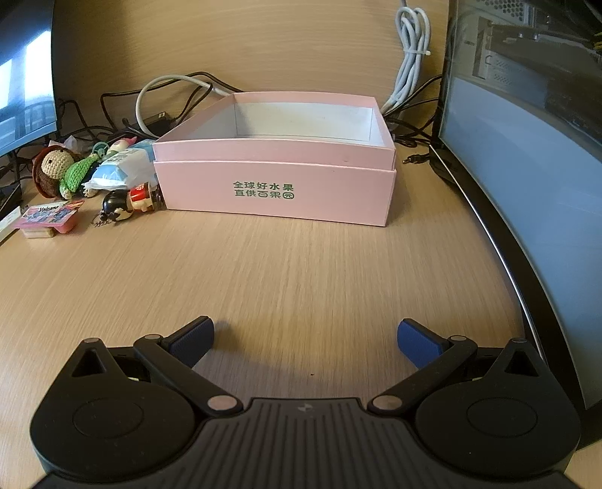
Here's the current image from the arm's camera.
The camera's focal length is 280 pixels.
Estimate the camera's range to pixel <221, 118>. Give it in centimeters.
The depth is 30.5 cm.
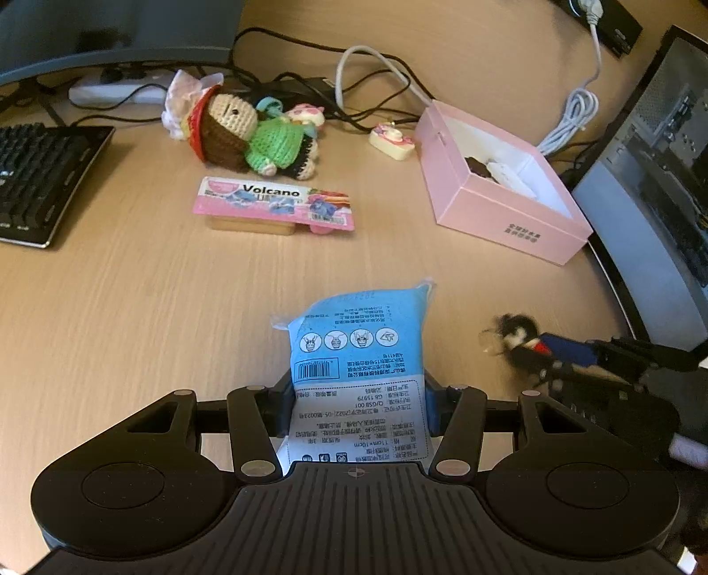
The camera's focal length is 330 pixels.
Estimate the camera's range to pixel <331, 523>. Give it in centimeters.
The depth is 4.7 cm.
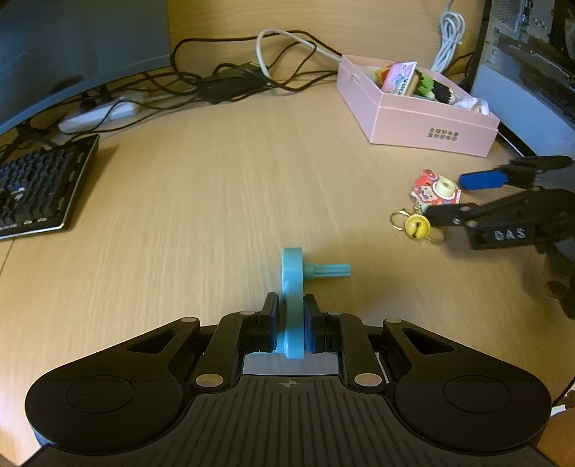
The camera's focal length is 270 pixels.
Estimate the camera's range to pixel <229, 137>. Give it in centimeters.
The depth is 30.4 cm.
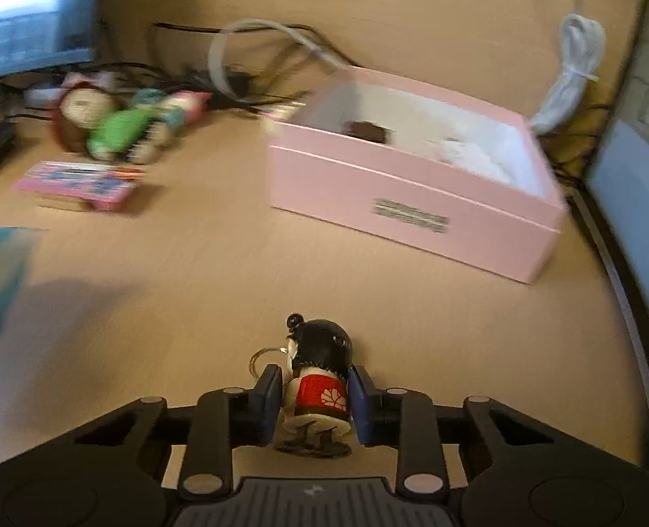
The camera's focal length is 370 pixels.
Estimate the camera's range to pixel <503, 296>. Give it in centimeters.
The depth is 23.8 cm.
